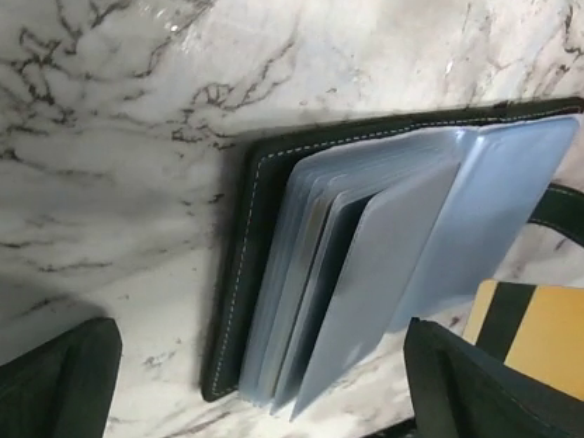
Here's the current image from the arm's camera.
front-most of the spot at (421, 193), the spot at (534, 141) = spot at (421, 193)
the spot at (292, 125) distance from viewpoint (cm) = 14.4
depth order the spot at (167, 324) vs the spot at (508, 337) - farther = spot at (508, 337)
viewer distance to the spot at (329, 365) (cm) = 18.4
